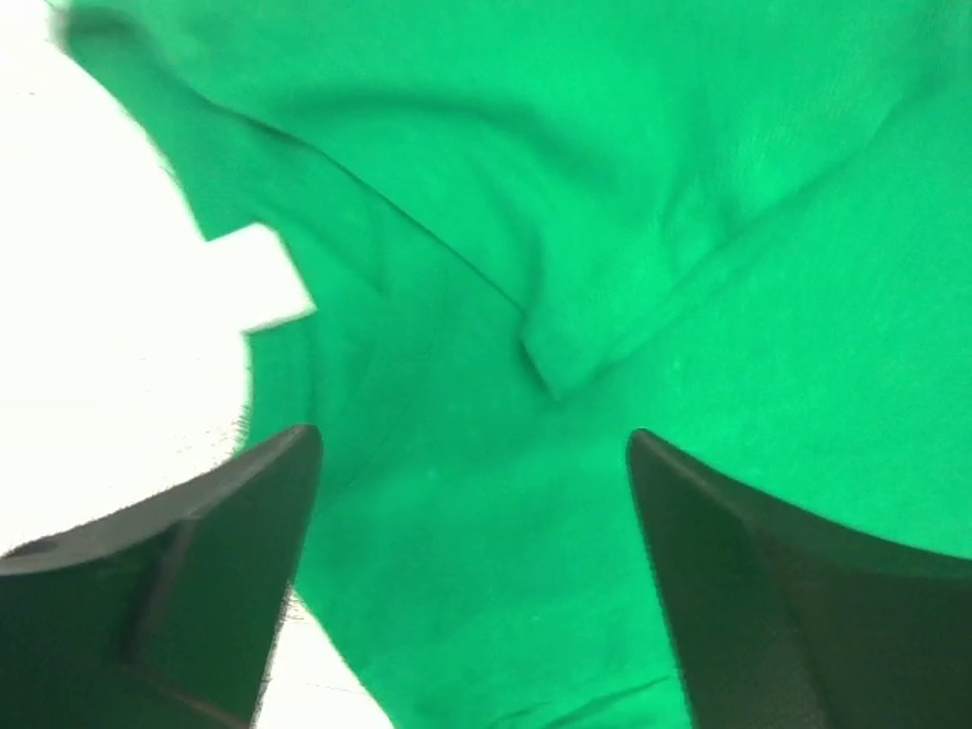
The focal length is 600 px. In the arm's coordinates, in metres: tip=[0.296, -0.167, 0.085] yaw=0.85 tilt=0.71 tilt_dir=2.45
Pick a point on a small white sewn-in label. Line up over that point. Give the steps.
Small white sewn-in label: pixel (258, 287)
Going straight down, the gripper lands at: (475, 390)
Gap right in the image ≈ -0.078 m
Gap up in the image ≈ 0.036 m
Image right, in the arm's axes = (cos(yaw), sin(yaw)) = (cos(0.85), sin(0.85)) = (0.660, 0.751)
Image up, in the arm's axes = (-sin(yaw), cos(yaw)) = (-0.751, 0.660)
Move = gap right × image right + gap up × image up = -0.078 × (0.660, 0.751) + 0.036 × (-0.751, 0.660) = (-0.079, -0.035) m
Target = tip + move = (0.296, -0.167) + (-0.079, -0.035) = (0.217, -0.202) m
Distance to move = √((-0.079)² + (-0.035)²) = 0.086 m
Lined up already (within 0.02 m)? 0.086 ≥ 0.02, so no
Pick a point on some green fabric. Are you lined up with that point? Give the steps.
Green fabric: pixel (571, 224)
Going straight down, the gripper lands at: (475, 390)
Gap right in the image ≈ 0.031 m
Gap up in the image ≈ 0.057 m
Image right, in the arm's axes = (cos(yaw), sin(yaw)) = (cos(0.85), sin(0.85)) = (0.660, 0.751)
Image up, in the arm's axes = (-sin(yaw), cos(yaw)) = (-0.751, 0.660)
Move = gap right × image right + gap up × image up = 0.031 × (0.660, 0.751) + 0.057 × (-0.751, 0.660) = (-0.022, 0.061) m
Target = tip + move = (0.296, -0.167) + (-0.022, 0.061) = (0.274, -0.106) m
Distance to move = √((-0.022)² + 0.061²) = 0.065 m
Lined up (within 0.02 m)? 0.065 ≥ 0.02, so no
